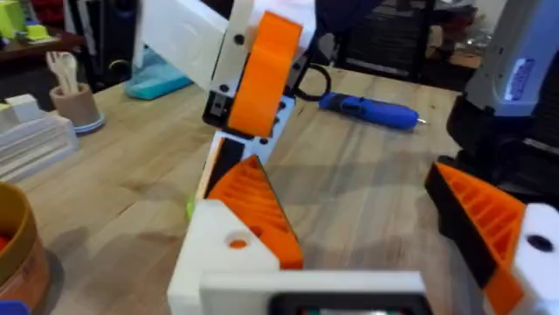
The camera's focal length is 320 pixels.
- Length of the screwdriver? Report lengths in cm.
- 22.8 cm
- From this photo, how wide is the screwdriver? Report lengths in cm.
- 4.2 cm
